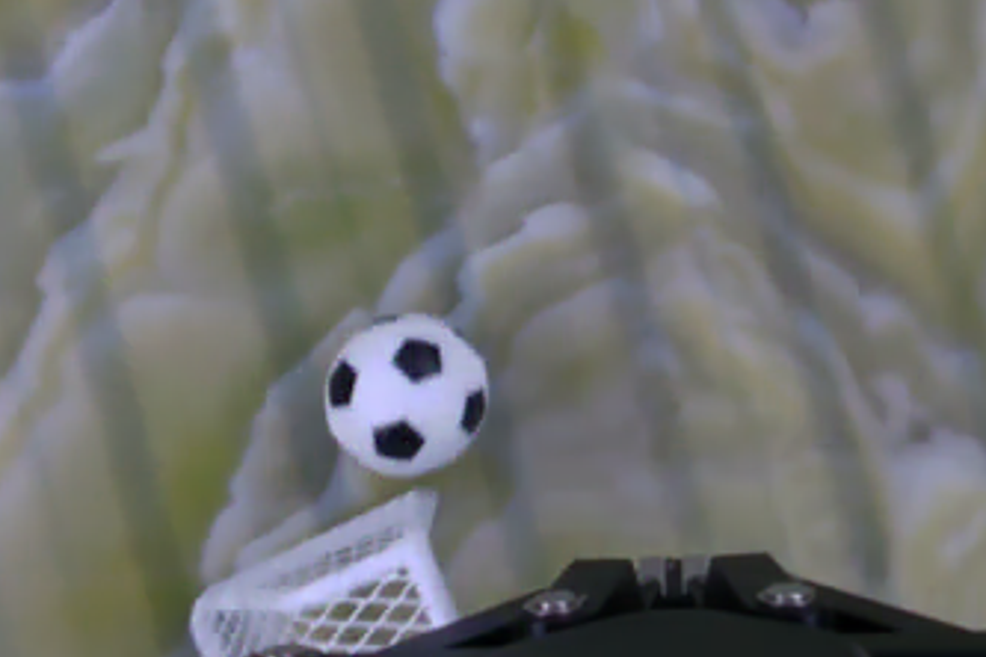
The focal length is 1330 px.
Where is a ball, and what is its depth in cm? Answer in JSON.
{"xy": [410, 401], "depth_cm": 28.7}
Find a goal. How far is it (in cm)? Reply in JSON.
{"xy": [344, 593], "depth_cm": 26.0}
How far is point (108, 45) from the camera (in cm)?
31.3
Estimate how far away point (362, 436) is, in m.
0.289
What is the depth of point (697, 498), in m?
0.325
